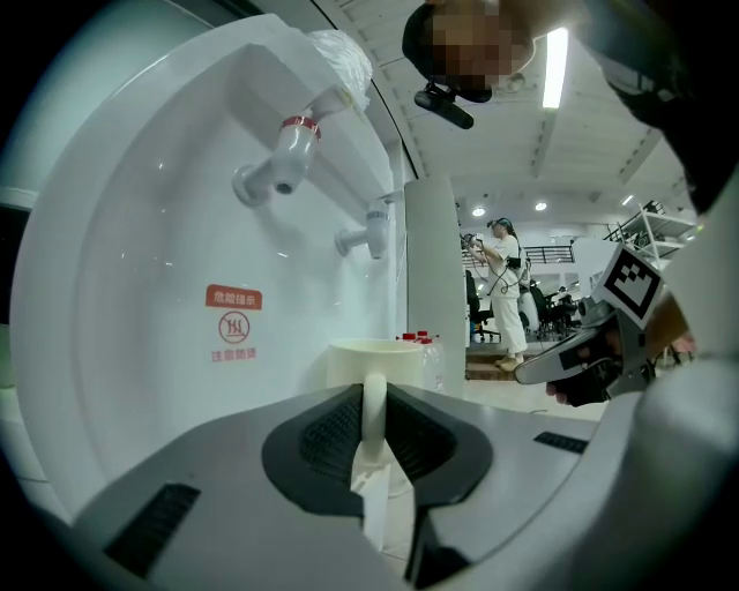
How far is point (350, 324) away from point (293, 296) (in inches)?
3.09

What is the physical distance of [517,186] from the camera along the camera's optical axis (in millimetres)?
2151

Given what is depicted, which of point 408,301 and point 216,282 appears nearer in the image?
point 216,282

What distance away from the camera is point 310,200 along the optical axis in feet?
0.463

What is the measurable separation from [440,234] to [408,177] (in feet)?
3.351

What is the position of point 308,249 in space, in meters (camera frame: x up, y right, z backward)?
(0.040, -0.052, -0.140)

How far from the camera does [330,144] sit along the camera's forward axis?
0.135m

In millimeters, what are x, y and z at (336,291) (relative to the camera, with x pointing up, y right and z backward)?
(5, -34, -170)

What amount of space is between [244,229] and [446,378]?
1333 mm

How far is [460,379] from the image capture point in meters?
1.065

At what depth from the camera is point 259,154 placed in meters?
0.089

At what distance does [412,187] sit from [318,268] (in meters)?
1.689

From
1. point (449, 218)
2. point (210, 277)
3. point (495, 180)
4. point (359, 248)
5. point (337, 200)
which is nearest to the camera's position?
point (210, 277)

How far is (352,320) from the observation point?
19.0 cm

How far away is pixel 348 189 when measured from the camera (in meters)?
0.196

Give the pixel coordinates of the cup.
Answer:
[375, 360]

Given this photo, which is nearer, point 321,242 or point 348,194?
point 321,242

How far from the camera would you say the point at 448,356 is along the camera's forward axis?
1124 mm
